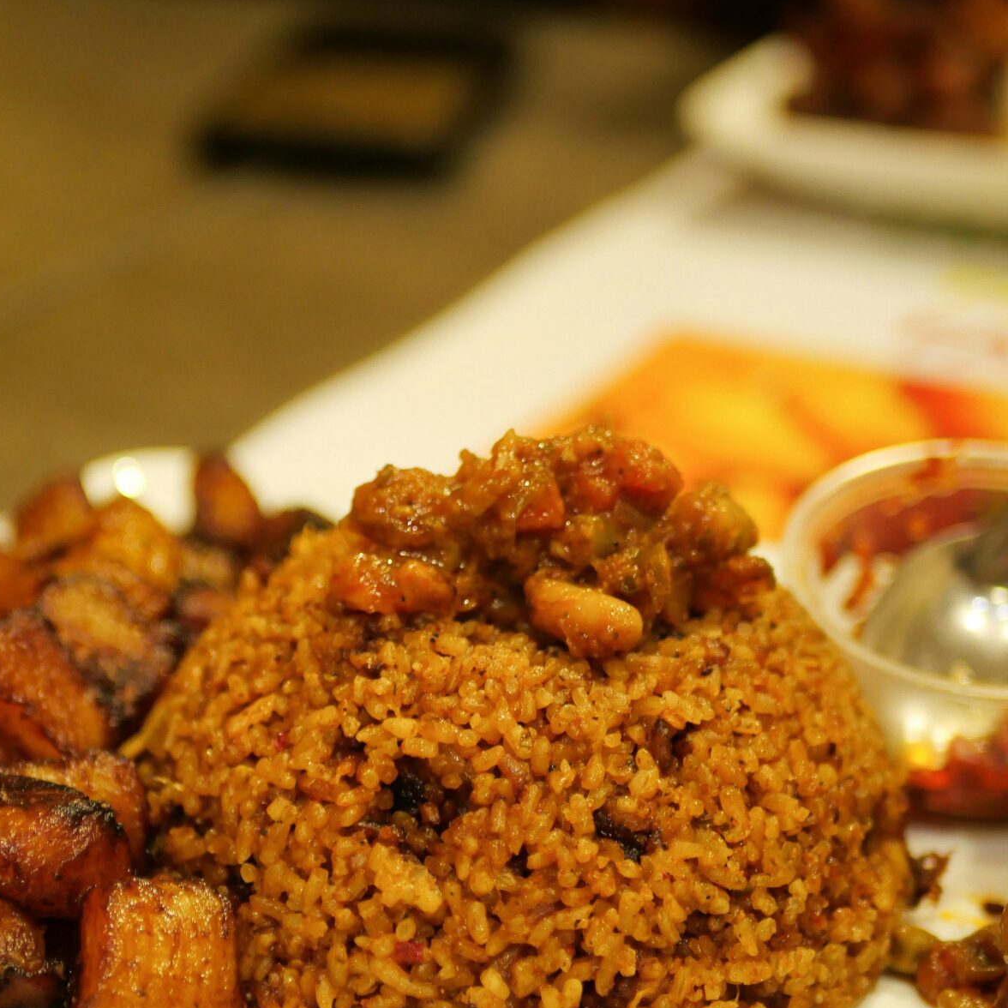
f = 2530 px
the mound of jollof rice depth from viewpoint (cm) = 37.6
